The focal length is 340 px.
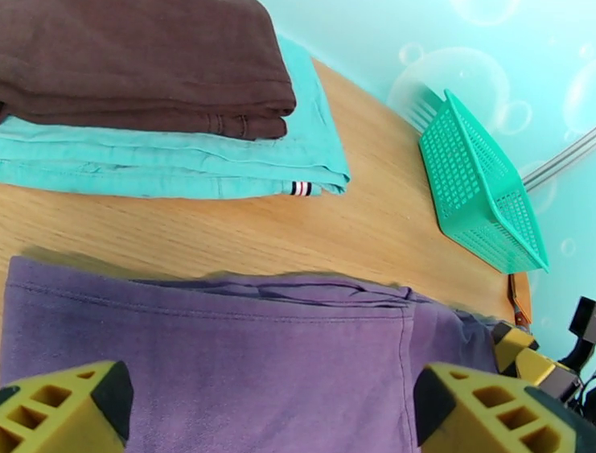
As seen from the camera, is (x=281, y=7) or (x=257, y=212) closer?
(x=257, y=212)

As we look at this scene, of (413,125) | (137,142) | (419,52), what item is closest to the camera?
(137,142)

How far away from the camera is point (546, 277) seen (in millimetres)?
665

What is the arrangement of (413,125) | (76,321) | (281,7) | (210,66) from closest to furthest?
1. (76,321)
2. (210,66)
3. (281,7)
4. (413,125)

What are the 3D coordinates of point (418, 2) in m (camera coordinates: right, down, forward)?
(0.197, -0.349, 0.412)

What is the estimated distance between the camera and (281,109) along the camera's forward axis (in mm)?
252

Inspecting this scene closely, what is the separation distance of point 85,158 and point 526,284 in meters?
0.819

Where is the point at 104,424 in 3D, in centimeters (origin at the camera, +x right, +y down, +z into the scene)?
(-5.2, 5.5, 6.8)

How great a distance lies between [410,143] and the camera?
533 mm

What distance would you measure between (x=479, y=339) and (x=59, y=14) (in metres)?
0.544

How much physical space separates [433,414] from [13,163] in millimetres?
252

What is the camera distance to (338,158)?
30.4 cm

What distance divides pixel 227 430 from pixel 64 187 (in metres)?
0.187

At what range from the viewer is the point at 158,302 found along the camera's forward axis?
0.577 ft

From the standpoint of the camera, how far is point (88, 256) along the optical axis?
176 mm

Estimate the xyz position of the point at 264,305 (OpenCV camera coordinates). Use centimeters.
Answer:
(-2.2, 5.2, 21.8)

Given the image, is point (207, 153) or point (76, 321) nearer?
point (76, 321)

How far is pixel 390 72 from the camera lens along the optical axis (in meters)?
0.534

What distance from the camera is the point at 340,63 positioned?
0.523 m

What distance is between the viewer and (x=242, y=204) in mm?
267

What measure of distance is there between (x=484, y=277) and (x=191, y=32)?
0.550 m

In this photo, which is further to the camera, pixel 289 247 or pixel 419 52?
pixel 419 52

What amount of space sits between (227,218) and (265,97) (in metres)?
0.097
